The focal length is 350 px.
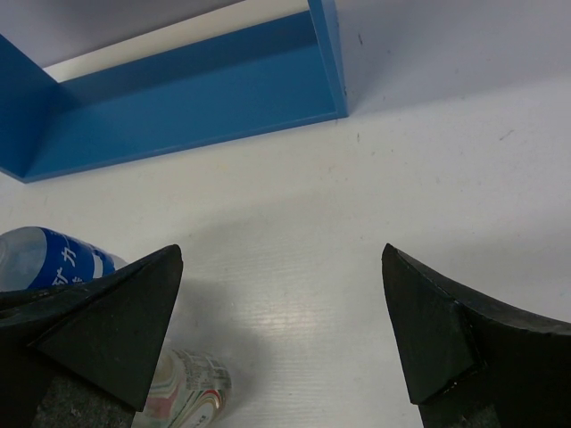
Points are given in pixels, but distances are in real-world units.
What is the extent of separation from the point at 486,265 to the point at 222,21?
51.7cm

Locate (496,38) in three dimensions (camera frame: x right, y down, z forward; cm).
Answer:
(23.5, -20.0, 39.9)

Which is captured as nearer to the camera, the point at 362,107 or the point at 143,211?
the point at 362,107

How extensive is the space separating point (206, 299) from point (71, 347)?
0.301 metres

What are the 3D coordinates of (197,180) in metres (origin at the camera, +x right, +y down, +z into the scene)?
(-0.120, -0.040, 0.441)

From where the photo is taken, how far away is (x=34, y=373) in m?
0.067

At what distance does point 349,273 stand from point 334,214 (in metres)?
0.065

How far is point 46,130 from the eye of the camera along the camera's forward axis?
0.565 meters

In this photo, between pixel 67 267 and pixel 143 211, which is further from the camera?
pixel 143 211

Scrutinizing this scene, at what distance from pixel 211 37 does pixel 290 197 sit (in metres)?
0.331

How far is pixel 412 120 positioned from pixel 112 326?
368 millimetres

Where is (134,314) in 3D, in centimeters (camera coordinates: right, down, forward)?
(-4.9, 3.1, 10.7)

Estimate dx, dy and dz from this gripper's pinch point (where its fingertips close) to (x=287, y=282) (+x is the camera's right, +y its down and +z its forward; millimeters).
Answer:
(0, 52, 202)

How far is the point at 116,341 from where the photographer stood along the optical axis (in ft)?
0.318

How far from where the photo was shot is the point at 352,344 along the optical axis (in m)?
0.310

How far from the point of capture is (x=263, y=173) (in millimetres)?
415

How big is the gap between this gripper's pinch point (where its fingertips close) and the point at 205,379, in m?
0.179

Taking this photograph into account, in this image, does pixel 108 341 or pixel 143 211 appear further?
pixel 143 211

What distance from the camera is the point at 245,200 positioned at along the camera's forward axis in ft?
1.336

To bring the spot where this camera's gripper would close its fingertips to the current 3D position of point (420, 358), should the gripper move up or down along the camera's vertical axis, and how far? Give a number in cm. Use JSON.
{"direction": "down", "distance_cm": 2.5}

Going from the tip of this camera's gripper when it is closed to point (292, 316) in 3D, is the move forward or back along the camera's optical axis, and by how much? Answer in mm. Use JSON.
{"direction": "forward", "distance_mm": 187}

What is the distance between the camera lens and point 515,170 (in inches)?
13.05

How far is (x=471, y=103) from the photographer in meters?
0.374

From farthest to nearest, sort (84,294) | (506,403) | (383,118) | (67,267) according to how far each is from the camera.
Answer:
1. (383,118)
2. (67,267)
3. (84,294)
4. (506,403)

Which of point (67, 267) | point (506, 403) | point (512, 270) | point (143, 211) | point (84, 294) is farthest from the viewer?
point (143, 211)

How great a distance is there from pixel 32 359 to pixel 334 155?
0.356 metres

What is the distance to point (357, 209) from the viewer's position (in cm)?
36.2
